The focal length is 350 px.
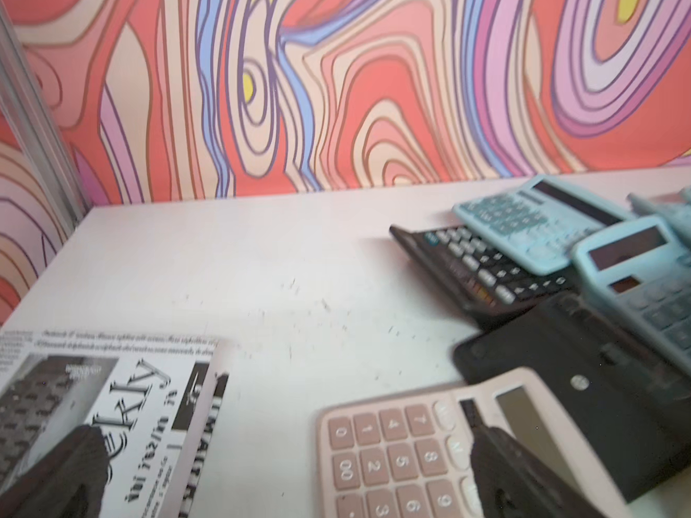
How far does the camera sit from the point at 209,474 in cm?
21.9

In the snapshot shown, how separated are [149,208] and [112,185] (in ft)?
0.246

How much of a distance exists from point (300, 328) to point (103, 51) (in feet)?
1.251

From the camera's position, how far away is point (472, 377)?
275mm

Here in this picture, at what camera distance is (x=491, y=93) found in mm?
494

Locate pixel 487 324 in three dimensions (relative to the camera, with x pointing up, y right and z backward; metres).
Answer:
(-0.050, 0.114, -0.305)

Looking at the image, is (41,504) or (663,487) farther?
(663,487)

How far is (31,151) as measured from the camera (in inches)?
15.08

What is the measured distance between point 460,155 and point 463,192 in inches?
2.71

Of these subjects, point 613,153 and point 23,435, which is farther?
point 613,153

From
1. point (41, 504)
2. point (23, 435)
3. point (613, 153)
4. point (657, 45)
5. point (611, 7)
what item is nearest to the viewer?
point (41, 504)

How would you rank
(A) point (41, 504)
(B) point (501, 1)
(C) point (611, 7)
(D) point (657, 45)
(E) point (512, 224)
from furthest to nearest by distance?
1. (D) point (657, 45)
2. (C) point (611, 7)
3. (B) point (501, 1)
4. (E) point (512, 224)
5. (A) point (41, 504)

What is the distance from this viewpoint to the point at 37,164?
15.45 inches

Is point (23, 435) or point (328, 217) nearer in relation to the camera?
point (23, 435)

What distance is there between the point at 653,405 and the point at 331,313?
0.222m

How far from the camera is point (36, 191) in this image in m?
0.392

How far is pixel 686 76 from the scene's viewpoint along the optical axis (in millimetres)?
531

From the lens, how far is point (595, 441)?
0.235 metres

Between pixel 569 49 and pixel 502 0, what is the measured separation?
0.384 feet

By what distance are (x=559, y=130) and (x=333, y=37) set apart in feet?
1.170

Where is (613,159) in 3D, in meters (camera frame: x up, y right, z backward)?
(0.144, 0.408, -0.586)

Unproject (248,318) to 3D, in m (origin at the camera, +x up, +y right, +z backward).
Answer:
(-0.051, -0.091, -0.315)

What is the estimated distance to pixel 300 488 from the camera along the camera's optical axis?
0.219m
